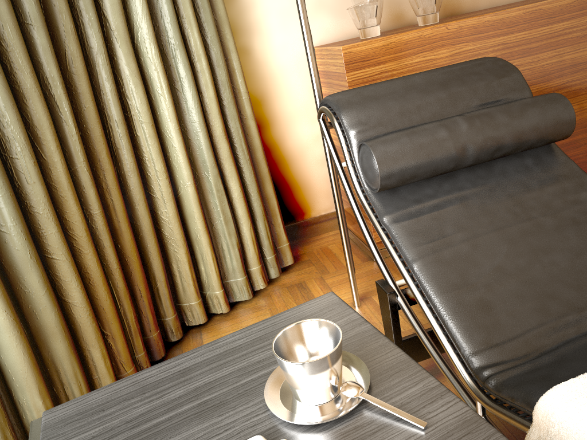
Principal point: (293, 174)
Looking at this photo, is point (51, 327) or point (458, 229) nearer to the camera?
point (458, 229)

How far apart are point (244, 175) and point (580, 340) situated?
52.1 inches

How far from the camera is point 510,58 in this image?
208 centimetres

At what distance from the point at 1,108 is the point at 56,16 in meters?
0.34

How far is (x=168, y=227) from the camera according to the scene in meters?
1.78

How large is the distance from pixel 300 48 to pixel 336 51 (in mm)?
387

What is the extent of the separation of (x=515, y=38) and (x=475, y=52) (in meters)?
0.19

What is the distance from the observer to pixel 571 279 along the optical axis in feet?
3.60

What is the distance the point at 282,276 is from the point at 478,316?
4.01ft

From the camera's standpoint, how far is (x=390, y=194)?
1.28 metres

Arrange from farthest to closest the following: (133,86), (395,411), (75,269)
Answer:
(133,86)
(75,269)
(395,411)

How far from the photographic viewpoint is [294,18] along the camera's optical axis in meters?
2.25

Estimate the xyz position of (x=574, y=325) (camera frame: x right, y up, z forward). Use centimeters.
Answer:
(57, -30, 102)

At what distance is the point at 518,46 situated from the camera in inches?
81.5

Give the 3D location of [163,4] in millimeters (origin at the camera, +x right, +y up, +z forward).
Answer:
(-440, 575, 1710)

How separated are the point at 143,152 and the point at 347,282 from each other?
934mm

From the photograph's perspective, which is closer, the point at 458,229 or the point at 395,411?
the point at 395,411

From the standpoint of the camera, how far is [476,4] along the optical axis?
246 centimetres

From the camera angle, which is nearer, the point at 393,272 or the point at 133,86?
the point at 133,86

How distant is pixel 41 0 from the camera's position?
4.60ft

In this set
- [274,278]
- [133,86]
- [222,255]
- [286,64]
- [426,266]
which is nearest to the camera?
[426,266]

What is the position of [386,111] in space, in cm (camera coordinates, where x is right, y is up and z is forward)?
(25, 17, 135)

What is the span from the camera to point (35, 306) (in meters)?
1.27
